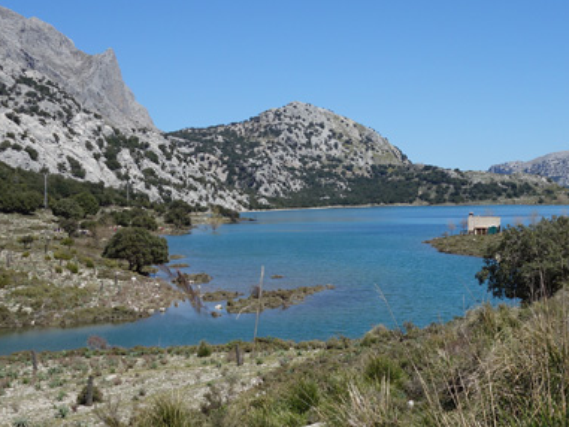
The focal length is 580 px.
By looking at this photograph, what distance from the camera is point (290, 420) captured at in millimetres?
8464

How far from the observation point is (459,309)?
3777 cm

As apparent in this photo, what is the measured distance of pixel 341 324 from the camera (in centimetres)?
3841

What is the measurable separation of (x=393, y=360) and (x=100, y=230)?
63863mm

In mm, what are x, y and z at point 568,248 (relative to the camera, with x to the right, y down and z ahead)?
(12495, 1545, 23990)

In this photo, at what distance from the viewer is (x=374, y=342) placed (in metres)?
24.5

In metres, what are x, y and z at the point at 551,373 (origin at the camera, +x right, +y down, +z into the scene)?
(2.31, 1.39, 4.69)

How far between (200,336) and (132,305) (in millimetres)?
10706

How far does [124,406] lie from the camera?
1836cm

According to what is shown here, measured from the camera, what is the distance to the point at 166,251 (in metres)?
66.1

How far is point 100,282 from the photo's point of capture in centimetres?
5127

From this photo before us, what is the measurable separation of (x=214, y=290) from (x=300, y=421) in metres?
41.2

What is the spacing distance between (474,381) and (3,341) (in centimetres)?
3990

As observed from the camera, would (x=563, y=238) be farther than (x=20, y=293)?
No

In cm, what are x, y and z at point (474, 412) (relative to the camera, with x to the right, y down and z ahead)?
(139, 146, 405)

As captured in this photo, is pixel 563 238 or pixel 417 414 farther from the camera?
pixel 563 238

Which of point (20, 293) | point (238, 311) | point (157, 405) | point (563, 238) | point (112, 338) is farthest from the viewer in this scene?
point (20, 293)

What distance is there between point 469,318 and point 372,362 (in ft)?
6.43

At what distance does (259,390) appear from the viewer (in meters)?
13.7

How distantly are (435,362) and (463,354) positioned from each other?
2.50 ft

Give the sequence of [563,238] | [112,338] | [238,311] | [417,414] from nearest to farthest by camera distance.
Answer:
[238,311] < [417,414] < [563,238] < [112,338]

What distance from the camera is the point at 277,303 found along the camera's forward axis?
45746 mm

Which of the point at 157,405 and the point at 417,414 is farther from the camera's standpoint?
the point at 157,405
